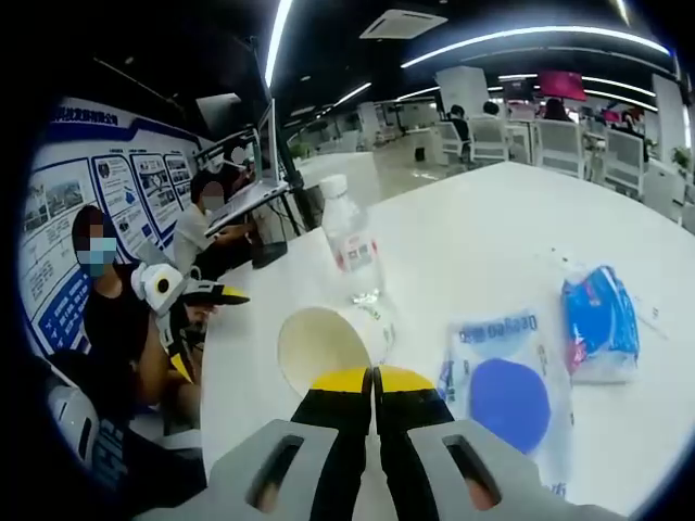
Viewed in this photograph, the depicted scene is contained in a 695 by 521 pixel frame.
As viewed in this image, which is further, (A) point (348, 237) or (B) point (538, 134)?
(B) point (538, 134)

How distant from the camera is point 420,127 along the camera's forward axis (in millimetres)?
4241

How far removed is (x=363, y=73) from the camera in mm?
3602

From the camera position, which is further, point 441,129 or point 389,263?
point 441,129

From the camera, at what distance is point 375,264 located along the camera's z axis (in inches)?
11.59

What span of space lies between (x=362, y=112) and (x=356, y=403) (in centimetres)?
539.4

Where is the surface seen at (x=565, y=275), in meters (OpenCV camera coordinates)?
(0.294, 0.016, 0.258)

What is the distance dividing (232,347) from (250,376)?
7.7 cm

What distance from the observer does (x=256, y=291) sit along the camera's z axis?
41.7 centimetres

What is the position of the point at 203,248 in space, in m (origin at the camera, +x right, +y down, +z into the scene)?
(-1.121, -0.109, 1.226)

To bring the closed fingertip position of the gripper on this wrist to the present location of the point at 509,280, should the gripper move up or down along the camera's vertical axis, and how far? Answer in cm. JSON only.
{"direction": "up", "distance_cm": 3.2}

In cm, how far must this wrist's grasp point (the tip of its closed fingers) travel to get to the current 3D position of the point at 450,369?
11.0

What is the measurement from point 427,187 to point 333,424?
720mm

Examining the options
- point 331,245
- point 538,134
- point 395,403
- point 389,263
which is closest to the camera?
point 395,403

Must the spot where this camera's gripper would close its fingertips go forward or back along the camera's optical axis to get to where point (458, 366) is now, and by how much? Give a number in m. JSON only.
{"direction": "forward", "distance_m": 0.073}

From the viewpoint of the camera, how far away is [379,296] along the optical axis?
328 millimetres

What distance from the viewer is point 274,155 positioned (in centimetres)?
52.5

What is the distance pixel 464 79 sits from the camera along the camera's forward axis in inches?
122.12

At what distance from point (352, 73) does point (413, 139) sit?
1986 millimetres

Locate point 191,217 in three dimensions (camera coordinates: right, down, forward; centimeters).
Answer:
(-119.4, -31.0, 115.1)

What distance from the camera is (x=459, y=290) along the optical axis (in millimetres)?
299

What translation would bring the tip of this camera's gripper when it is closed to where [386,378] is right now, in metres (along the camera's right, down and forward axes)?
(-0.005, -0.005, -0.035)

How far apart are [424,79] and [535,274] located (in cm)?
519.4

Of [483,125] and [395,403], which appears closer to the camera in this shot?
[395,403]

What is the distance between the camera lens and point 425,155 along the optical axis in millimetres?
4205

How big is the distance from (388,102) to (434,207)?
192.18 inches

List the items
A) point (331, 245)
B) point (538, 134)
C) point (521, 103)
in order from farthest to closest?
1. point (521, 103)
2. point (538, 134)
3. point (331, 245)
